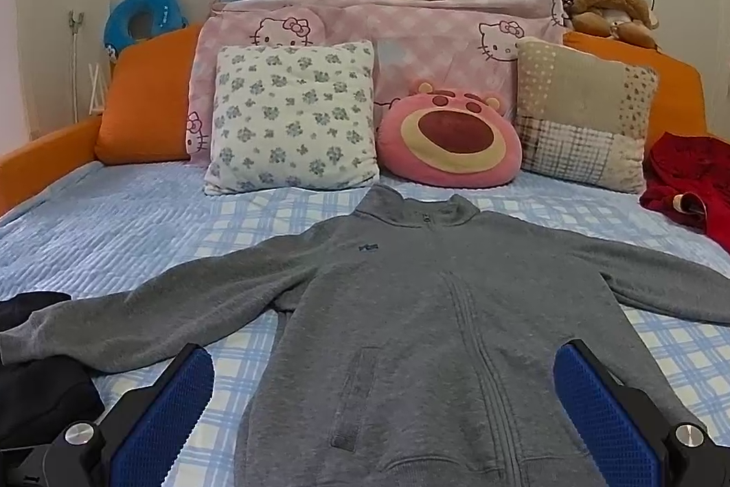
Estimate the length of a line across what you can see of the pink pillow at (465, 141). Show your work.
Real size ≈ 34.9 cm
Opposite edges: (380, 124), (521, 152)
Apparent size = √((521 − 380)² + (152 − 124)²) = 144 px
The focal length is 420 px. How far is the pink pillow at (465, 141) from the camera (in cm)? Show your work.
Distance from the camera = focal length × real size ÷ apparent size = 420 × 34.9 ÷ 144 = 101.8 cm
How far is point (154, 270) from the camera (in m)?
0.61
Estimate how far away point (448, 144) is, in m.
0.93
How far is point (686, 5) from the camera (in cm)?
120.4
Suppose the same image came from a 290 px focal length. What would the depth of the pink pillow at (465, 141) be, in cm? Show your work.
Distance from the camera = focal length × real size ÷ apparent size = 290 × 34.9 ÷ 144 = 70.3 cm
